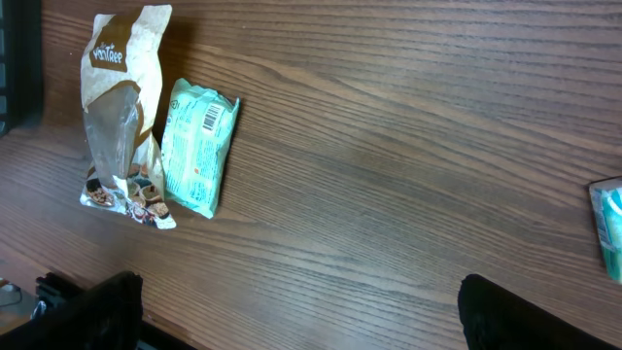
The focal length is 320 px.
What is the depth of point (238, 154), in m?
0.33
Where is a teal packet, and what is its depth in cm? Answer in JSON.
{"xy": [201, 112], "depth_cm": 30.8}
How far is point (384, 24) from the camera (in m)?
0.26
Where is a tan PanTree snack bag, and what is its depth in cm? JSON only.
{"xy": [120, 72], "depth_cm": 30.0}
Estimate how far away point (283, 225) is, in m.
0.33
